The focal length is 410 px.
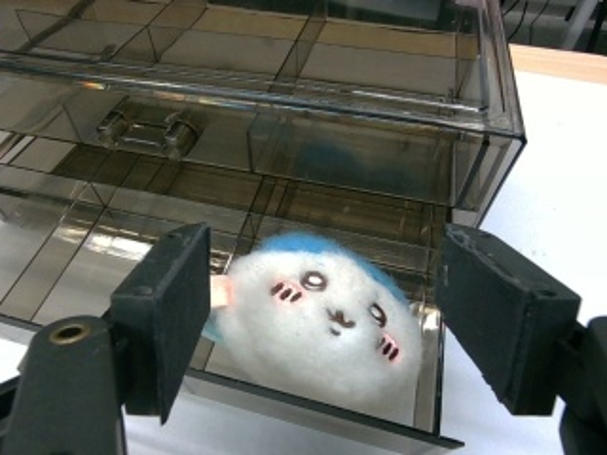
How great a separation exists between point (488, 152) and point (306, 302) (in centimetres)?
6.9

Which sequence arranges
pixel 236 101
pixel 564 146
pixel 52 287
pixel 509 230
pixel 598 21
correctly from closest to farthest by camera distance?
pixel 236 101 < pixel 52 287 < pixel 509 230 < pixel 564 146 < pixel 598 21

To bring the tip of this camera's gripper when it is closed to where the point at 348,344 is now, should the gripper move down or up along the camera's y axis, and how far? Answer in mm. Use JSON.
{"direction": "down", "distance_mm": 20}

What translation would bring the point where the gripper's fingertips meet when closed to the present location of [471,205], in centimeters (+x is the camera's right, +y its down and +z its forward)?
(5.0, -1.4, 2.5)

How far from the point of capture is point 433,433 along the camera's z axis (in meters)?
0.09

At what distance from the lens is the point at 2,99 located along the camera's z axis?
150 millimetres

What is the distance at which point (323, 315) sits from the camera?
0.10m

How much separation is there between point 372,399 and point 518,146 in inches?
3.07

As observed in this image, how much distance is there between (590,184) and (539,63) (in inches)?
7.42

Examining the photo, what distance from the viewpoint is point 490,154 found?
12.0cm

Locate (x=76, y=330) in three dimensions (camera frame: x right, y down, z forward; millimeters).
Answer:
(-36, 16, 63)

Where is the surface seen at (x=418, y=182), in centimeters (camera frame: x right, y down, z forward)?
(3.7, -1.5, 13.6)

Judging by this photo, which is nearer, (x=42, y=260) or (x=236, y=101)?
(x=236, y=101)

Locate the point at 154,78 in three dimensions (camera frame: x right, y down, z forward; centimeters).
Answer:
(-4.8, -4.8, 13.1)

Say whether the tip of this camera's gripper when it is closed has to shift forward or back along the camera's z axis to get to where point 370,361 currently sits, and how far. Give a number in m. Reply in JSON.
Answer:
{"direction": "back", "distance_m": 0.018}

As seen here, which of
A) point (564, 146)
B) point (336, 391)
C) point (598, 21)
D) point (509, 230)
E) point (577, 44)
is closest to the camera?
point (336, 391)

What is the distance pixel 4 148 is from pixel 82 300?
0.08 metres

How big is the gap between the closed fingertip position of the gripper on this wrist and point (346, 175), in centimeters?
3.8

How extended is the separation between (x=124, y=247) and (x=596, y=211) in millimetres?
261

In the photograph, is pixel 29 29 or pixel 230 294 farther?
pixel 29 29

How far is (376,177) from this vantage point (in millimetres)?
138

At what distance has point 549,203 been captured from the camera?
0.790 feet

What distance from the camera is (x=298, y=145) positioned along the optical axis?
5.31 inches

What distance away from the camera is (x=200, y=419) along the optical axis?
162mm

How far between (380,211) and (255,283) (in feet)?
0.44

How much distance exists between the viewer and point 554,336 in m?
0.07
